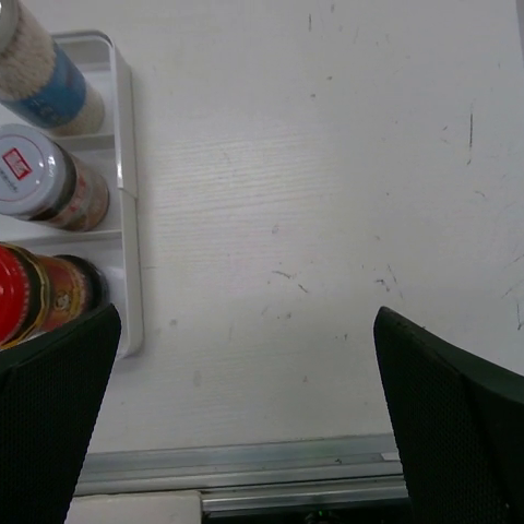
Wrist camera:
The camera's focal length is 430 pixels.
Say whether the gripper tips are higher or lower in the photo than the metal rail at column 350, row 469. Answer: Higher
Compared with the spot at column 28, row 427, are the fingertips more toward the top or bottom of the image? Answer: Top
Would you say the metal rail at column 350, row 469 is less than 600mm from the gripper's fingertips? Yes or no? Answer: Yes
